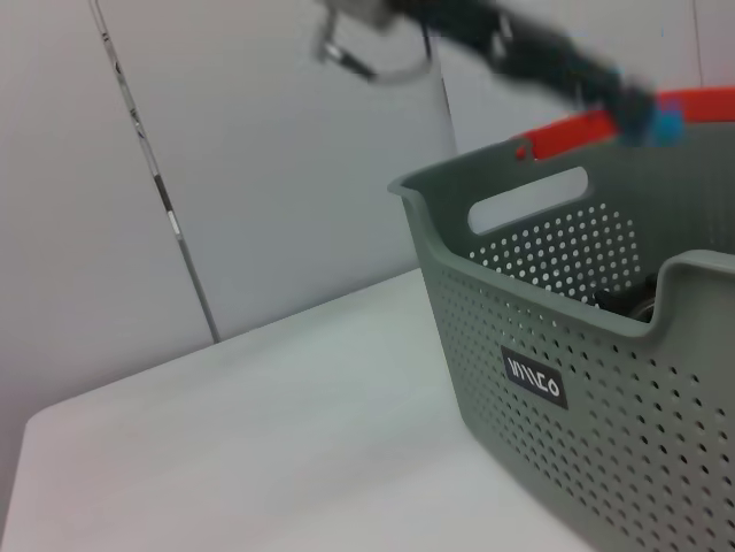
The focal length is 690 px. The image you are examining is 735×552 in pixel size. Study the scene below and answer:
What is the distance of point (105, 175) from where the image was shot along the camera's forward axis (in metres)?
0.790

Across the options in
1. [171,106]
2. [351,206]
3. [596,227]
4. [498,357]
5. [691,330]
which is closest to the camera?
[691,330]

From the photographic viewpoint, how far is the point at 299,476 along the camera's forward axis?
21.43 inches

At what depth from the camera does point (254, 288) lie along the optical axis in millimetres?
883

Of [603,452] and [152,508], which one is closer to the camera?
[603,452]

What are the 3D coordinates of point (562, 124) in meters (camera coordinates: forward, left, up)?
(0.551, -0.148, 0.121)

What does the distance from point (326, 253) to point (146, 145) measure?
0.833ft

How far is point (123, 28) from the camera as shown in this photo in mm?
758

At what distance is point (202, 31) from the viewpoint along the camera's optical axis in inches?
30.90

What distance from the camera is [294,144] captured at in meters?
0.852

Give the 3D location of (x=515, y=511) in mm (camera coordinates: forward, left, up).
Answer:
(445, -89, -148)

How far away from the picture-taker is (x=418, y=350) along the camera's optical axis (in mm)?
699

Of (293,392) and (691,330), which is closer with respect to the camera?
(691,330)

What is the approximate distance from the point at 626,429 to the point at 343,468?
273 millimetres

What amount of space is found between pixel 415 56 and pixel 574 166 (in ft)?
1.272

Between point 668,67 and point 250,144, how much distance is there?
0.468 metres

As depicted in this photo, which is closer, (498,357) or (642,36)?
(498,357)

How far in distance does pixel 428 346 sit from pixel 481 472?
22.2cm

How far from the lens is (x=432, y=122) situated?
907 mm

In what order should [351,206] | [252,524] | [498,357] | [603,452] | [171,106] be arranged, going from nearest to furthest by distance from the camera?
[603,452] → [498,357] → [252,524] → [171,106] → [351,206]

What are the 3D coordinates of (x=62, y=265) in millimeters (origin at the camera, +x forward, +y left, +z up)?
(801, 356, 15)

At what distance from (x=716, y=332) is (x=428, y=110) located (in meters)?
0.700

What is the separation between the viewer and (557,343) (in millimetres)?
343
